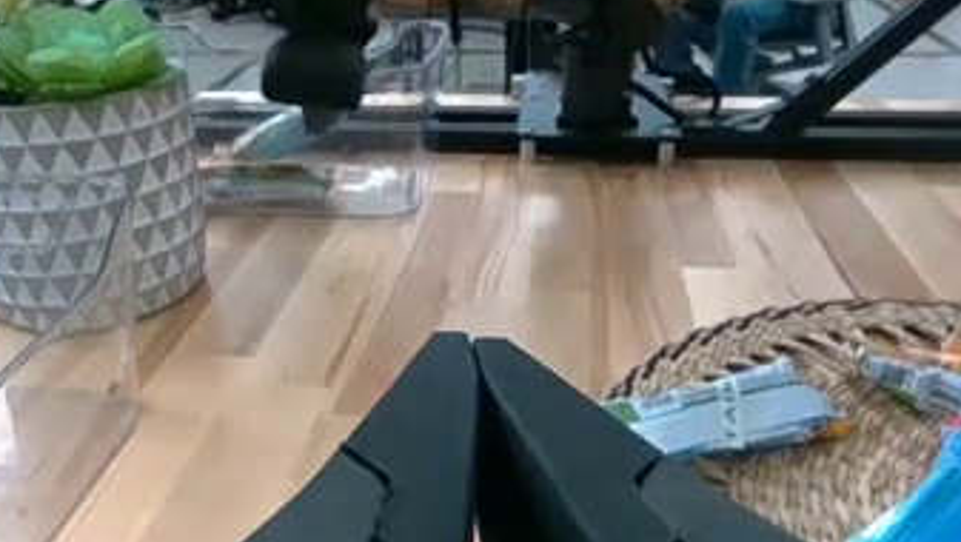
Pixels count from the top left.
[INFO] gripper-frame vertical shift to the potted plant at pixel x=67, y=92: down 4.0 cm
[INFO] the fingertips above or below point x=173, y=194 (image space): below
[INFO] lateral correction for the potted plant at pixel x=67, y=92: left
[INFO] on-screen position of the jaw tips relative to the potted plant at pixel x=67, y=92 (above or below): below
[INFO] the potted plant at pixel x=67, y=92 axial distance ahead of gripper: 36.0 cm
